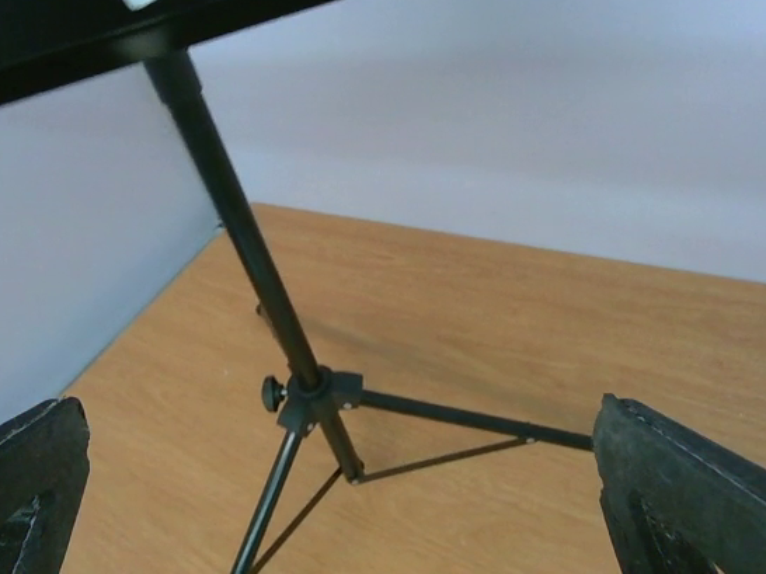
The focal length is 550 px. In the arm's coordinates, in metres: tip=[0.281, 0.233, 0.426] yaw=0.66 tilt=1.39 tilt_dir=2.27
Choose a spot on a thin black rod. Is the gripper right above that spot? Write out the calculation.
Thin black rod: at (372, 399)
Going straight down, the gripper lands: below the image
Offset right in the image ≈ -0.041 m
Offset up in the image ≈ 0.204 m
Image right, in the arm's axes = (cos(yaw), sin(yaw)) = (cos(0.66), sin(0.66)) = (0.790, 0.613)
Image up, in the arm's axes = (-sin(yaw), cos(yaw)) = (-0.613, 0.790)
Move = offset right × image right + offset up × image up = -0.041 × (0.790, 0.613) + 0.204 × (-0.613, 0.790) = (-0.157, 0.136) m
New position = tip + move = (0.281, 0.233) + (-0.157, 0.136) = (0.124, 0.369) m
Length of the move = √((-0.157)² + 0.136²) = 0.208 m
Lined up (within 0.02 m)? 0.208 ≥ 0.02, so no
